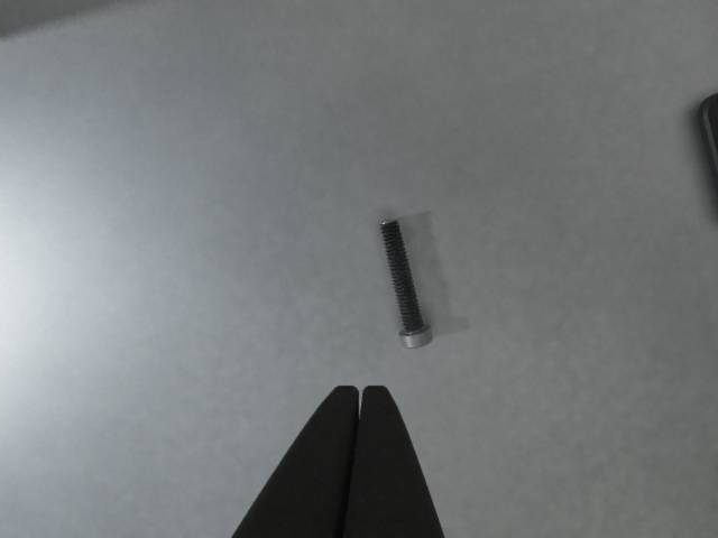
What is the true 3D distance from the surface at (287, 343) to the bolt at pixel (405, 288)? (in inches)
3.0 inches

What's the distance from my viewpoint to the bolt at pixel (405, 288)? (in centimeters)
27.1 centimeters

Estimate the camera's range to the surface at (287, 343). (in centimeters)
29.2 centimeters

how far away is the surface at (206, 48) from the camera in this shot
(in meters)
0.269 meters

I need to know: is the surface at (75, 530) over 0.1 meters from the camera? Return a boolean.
true

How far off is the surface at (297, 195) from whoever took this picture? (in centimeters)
27.9 centimeters

